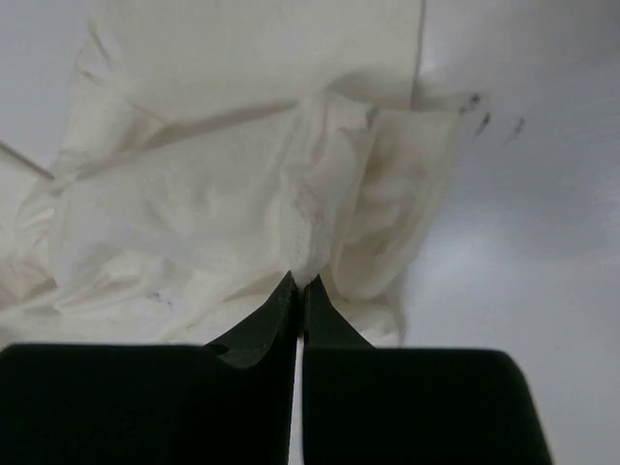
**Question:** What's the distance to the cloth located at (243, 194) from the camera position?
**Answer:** The camera sees the cloth located at (243, 194) at a depth of 21.7 centimeters.

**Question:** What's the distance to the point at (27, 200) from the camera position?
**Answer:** The camera sees the point at (27, 200) at a depth of 31.7 centimeters.

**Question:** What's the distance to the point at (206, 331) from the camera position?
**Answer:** The camera sees the point at (206, 331) at a depth of 30.3 centimeters.

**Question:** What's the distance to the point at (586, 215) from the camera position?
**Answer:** The camera sees the point at (586, 215) at a depth of 16.8 centimeters.

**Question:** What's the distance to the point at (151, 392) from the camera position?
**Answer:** The camera sees the point at (151, 392) at a depth of 3.1 centimeters.

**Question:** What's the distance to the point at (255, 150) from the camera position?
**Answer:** The camera sees the point at (255, 150) at a depth of 20.6 centimeters.

